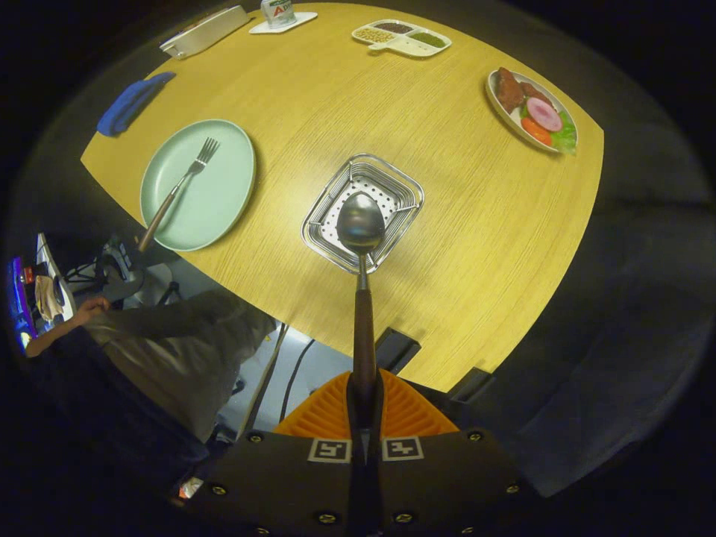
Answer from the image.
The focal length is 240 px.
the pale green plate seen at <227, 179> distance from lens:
0.275 m
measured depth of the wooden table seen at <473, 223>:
0.292 m
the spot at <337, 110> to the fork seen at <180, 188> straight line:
0.257 m
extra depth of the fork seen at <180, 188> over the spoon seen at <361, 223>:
0.065 m
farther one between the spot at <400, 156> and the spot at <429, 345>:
the spot at <429, 345>
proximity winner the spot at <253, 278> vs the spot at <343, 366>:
the spot at <253, 278>
